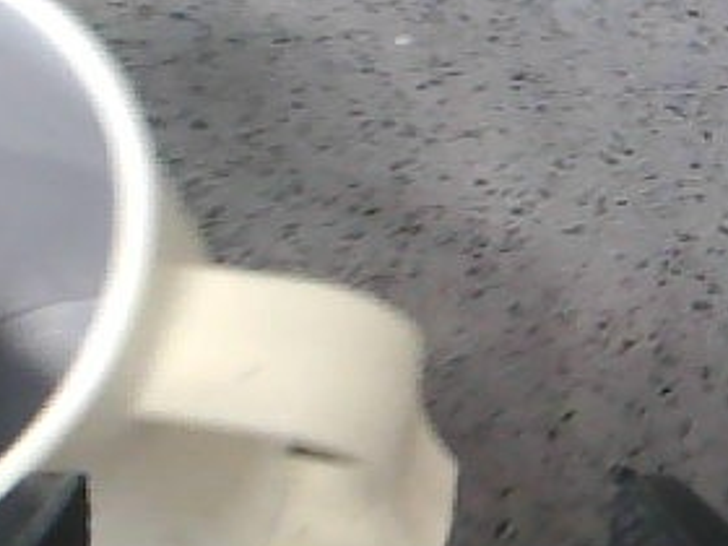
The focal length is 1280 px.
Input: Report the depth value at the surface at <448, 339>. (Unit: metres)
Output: 0.232 metres
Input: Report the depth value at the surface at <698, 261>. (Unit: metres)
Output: 0.233 metres
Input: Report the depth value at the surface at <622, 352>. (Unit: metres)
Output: 0.227 metres
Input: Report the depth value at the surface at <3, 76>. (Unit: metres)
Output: 0.172 metres
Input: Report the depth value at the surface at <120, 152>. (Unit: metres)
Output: 0.143 metres
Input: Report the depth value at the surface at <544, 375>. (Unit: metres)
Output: 0.227 metres
